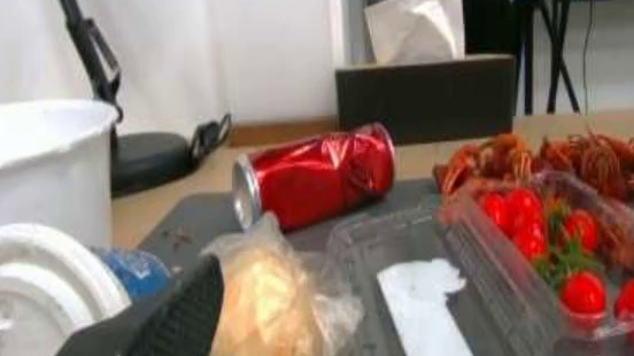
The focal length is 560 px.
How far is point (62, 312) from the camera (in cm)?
23.8
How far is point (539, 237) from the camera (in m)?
0.387
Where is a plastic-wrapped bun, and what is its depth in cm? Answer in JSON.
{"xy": [271, 329], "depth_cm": 27.9}
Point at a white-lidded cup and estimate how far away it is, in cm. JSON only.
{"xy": [4, 325], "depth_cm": 23.7}
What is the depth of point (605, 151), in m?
0.535
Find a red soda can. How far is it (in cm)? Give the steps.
Position in the image: (315, 173)
Edges: (255, 197), (394, 158)
Apparent span = √((394 − 255)² + (197 − 158)²) = 144 px
Physical span ≈ 13.5 cm
Distance from the camera = focal length × physical span ÷ apparent span = 560 × 13.5 ÷ 144 = 52.5 cm
